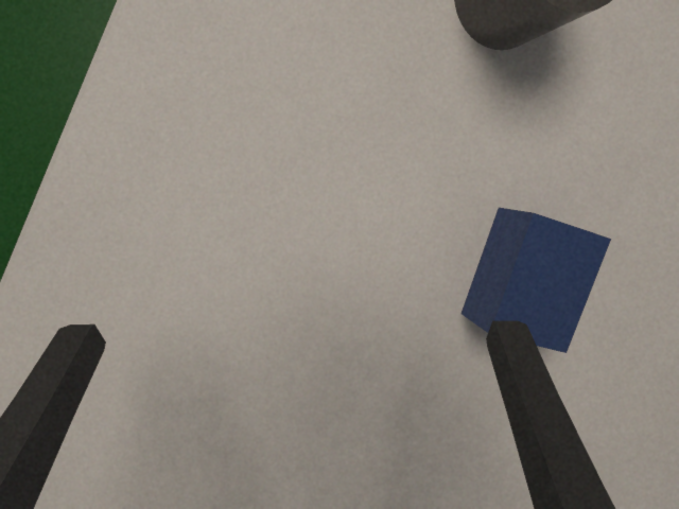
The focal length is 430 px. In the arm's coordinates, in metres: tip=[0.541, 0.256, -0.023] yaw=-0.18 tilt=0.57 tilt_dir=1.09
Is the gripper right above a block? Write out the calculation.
Block: at (535, 276)
Spot straight below the gripper: (280, 271)
Error right in the picture ≈ 0.083 m
Error up in the picture ≈ -0.001 m
Picture right, in the arm's axes = (cos(yaw), sin(yaw)) = (cos(-0.18), sin(-0.18)) = (0.984, -0.179)
Picture up, in the arm's axes = (-sin(yaw), cos(yaw)) = (0.179, 0.984)
Move = error right × picture right + error up × picture up = 0.083 × (0.984, -0.179) + (-0.001) × (0.179, 0.984) = (0.081, -0.016) m
New position = tip + move = (0.541, 0.256) + (0.081, -0.016) = (0.622, 0.240) m
Distance to move = √(0.081² + (-0.016)²) = 0.083 m
Lined up (within 0.02 m)? 0.083 ≥ 0.02, so no
